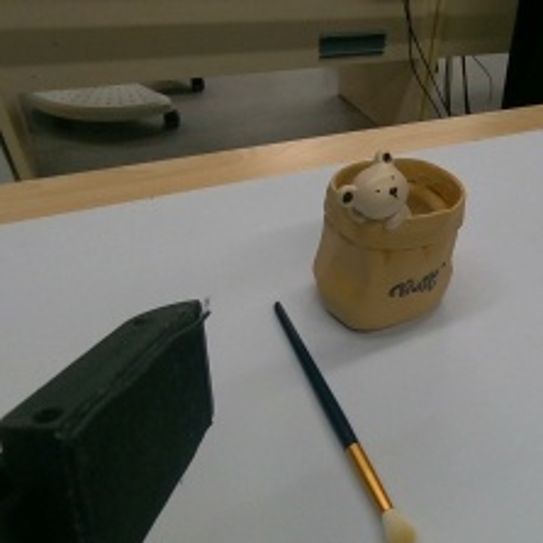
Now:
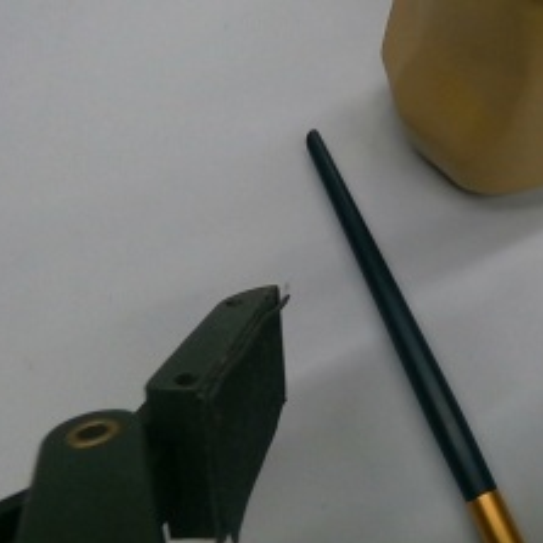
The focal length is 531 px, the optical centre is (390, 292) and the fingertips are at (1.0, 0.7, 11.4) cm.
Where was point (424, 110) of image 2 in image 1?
[330, 290]
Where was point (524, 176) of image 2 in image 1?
[376, 320]
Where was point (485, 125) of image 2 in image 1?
[356, 295]
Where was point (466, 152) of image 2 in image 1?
[348, 307]
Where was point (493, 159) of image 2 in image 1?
[360, 311]
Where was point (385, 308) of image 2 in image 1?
[311, 376]
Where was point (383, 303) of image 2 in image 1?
[310, 374]
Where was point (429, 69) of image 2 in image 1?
[333, 273]
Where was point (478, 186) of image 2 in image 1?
[355, 324]
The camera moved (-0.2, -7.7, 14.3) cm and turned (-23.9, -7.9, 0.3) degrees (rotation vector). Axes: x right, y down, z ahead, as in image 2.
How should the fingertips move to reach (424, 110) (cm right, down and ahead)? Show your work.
Same point in image 1: (330, 290)
Lens distortion: small
With the camera's turn undone = (330, 290) rotated by (23.9, 7.9, -0.3) degrees = (402, 55)
Shift in y = 55 − 110 = -55 px
Pixels from centre = 55 − 292 = -237 px
Depth = (focal length × move down − pixels from centre × move ahead) ÷ shift = (531 × (-7.7) − (-237) × 14.3) ÷ (-55) = (-4088.7 − (-3389.1)) ÷ (-55) = -699.6 ÷ (-55) = 12.7 cm
Right of the camera = (x − centre x) × depth ÷ focal length = (424 − 390) × 12.7 ÷ 531 = 0.8 cm
Down from the camera = (y − centre y) × depth ÷ focal length = (110 − 292) × 12.7 ÷ 531 = -4.4 cm
From the fingertips = (right, down, depth) − fingertips = (0.8, -4.4, 12.7) − (1.0, 0.7, 11.4) = (-0.2, -5.1, 1.3) cm
Between the fingers? no
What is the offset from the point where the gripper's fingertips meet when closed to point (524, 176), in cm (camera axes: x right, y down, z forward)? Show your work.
Same point in image 1: (376, 320)
Lens distortion: small
With the camera's turn undone = (376, 320) rotated by (23.9, 7.9, -0.3) degrees = (452, 88)
Shift in y = 88 − 176 = -88 px
Pixels from centre = 88 − 292 = -204 px
Depth = (focal length × move down − pixels from centre × move ahead) ÷ shift = (531 × (-7.7) − (-204) × 14.3) ÷ (-88) = (-4088.7 − (-2917.2)) ÷ (-88) = -1171.5 ÷ (-88) = 13.3 cm
Right of the camera = (x − centre x) × depth ÷ focal length = (524 − 390) × 13.3 ÷ 531 = 3.4 cm
Down from the camera = (y − centre y) × depth ÷ focal length = (176 − 292) × 13.3 ÷ 531 = -2.9 cm
From the fingertips = (right, down, depth) − fingertips = (3.4, -2.9, 13.3) − (1.0, 0.7, 11.4) = (2.4, -3.6, 1.9) cm
Between the fingers? no
